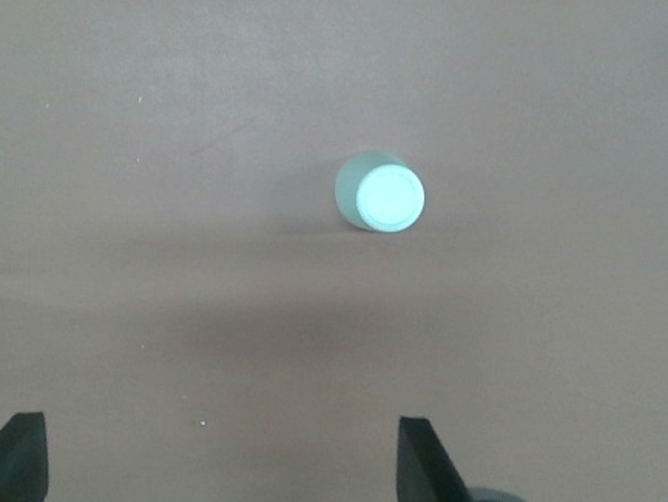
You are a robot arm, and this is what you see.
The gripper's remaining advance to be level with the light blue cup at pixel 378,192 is 330 mm.
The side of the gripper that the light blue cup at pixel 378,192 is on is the right.
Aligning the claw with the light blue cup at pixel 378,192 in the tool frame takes 104 mm to the right and 39 mm up.
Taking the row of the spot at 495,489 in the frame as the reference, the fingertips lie above it.
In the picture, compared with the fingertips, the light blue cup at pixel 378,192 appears higher.
